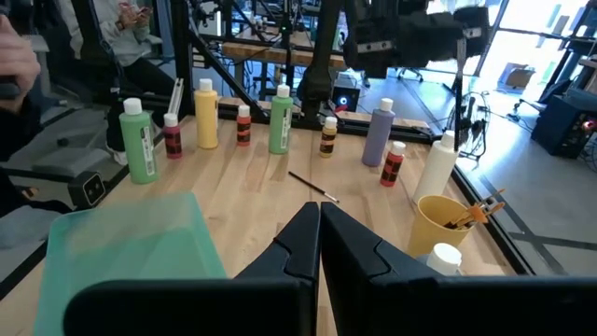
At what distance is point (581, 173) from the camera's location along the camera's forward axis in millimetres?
2659

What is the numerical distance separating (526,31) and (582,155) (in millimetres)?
1821

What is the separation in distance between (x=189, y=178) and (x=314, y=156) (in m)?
0.302

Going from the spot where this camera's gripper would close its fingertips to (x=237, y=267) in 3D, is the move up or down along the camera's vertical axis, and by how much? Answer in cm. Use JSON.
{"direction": "down", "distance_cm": 13.0}

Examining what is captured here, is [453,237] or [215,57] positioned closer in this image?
[453,237]

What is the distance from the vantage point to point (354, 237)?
0.076m

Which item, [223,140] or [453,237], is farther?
[223,140]

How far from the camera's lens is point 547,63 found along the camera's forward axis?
3.730 metres

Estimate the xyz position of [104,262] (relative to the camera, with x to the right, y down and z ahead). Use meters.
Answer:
(-0.274, 0.136, 0.429)

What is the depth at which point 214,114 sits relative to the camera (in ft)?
2.284

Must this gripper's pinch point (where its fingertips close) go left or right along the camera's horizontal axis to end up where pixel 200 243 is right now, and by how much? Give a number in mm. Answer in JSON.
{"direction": "left", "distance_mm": 159}

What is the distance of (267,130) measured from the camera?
2.833ft

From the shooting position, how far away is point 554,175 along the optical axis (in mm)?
2559

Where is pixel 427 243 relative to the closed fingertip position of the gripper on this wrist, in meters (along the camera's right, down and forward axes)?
(0.183, 0.093, 0.334)

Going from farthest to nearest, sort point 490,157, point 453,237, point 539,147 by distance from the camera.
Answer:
point 539,147 > point 490,157 > point 453,237

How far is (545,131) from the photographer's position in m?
3.012

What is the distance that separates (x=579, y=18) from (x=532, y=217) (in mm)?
2290

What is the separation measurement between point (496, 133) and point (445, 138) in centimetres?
331.4

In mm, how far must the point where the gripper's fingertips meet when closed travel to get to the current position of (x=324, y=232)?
21

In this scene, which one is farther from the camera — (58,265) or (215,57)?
(215,57)

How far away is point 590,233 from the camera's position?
193.7 cm

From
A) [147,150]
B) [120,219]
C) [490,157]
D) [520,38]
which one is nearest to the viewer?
[120,219]

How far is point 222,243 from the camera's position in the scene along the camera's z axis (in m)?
0.486

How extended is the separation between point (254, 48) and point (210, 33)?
544mm

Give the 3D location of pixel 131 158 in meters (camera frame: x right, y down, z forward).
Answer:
(-0.307, -0.017, 0.566)

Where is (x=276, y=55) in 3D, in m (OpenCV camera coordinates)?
(-0.112, -0.645, 1.755)

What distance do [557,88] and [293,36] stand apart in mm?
3388
